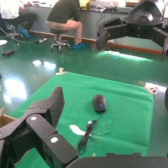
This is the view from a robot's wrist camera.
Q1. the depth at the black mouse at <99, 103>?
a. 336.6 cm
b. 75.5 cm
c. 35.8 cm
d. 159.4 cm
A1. b

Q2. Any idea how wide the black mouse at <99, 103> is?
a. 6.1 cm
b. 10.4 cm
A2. a

